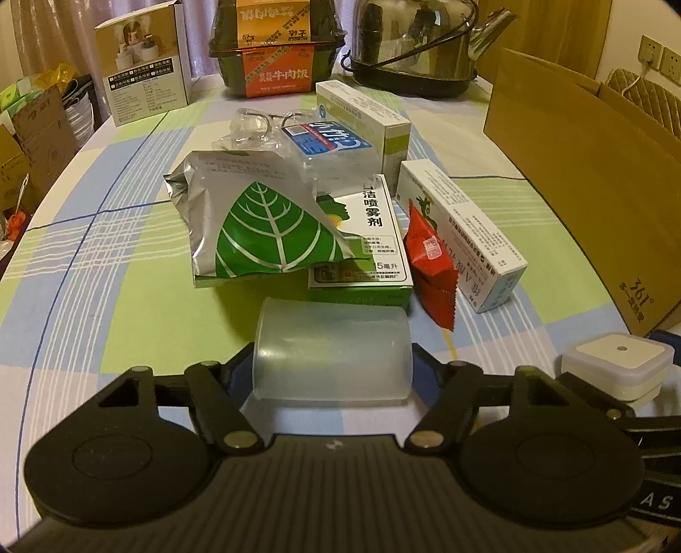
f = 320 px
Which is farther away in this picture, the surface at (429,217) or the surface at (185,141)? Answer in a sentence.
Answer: Looking at the surface at (429,217) and the surface at (185,141), the one further back is the surface at (185,141).
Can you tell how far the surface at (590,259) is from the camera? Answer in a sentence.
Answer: The surface at (590,259) lies at roughly 21.6 centimetres from the camera.
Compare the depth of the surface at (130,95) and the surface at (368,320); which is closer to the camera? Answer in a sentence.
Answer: Depth-wise, of the surface at (130,95) and the surface at (368,320), the nearer is the surface at (368,320).
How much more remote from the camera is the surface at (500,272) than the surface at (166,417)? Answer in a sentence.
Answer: The offset in depth of the surface at (500,272) relative to the surface at (166,417) is 2.6 centimetres.
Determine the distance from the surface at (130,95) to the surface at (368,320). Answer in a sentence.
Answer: The estimated distance from the surface at (368,320) to the surface at (130,95) is 49.6 centimetres.
